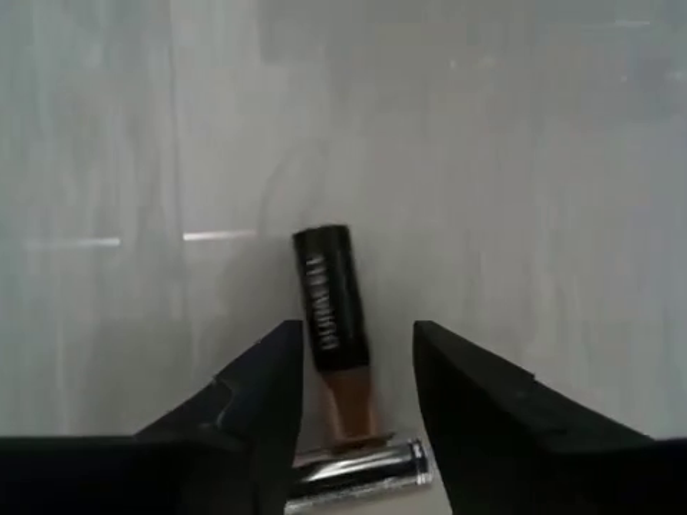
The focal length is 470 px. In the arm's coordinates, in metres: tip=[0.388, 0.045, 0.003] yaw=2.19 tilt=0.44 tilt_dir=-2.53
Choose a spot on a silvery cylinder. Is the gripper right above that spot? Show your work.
Silvery cylinder: pixel (359, 465)
Spot straight below the gripper: (355, 339)
Error right in the image ≈ 0.000 m
Error up in the image ≈ -0.029 m
Image right, in the arm's axes = (cos(yaw), sin(yaw)) = (cos(2.19), sin(2.19)) = (-0.580, 0.814)
Image up, in the arm's axes = (-sin(yaw), cos(yaw)) = (-0.814, -0.580)
Move = error right × image right + error up × image up = 0.000 × (-0.580, 0.814) + (-0.029) × (-0.814, -0.580) = (0.024, 0.017) m
New position = tip + move = (0.388, 0.045) + (0.024, 0.017) = (0.412, 0.062) m
Length of the move = √(0.024² + 0.017²) = 0.029 m
Lined up (within 0.02 m)? 0.029 ≥ 0.02, so no
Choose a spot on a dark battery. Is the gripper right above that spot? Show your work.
Dark battery: pixel (332, 292)
Spot straight below the gripper: (355, 339)
Error right in the image ≈ -0.006 m
Error up in the image ≈ 0.010 m
Image right, in the arm's axes = (cos(yaw), sin(yaw)) = (cos(2.19), sin(2.19)) = (-0.580, 0.814)
Image up, in the arm's axes = (-sin(yaw), cos(yaw)) = (-0.814, -0.580)
Move = error right × image right + error up × image up = -0.006 × (-0.580, 0.814) + 0.010 × (-0.814, -0.580) = (-0.005, -0.011) m
New position = tip + move = (0.388, 0.045) + (-0.005, -0.011) = (0.383, 0.034) m
Length of the move = √((-0.005)² + (-0.011)²) = 0.012 m
Lined up (within 0.02 m)? 0.012 < 0.02, so yes
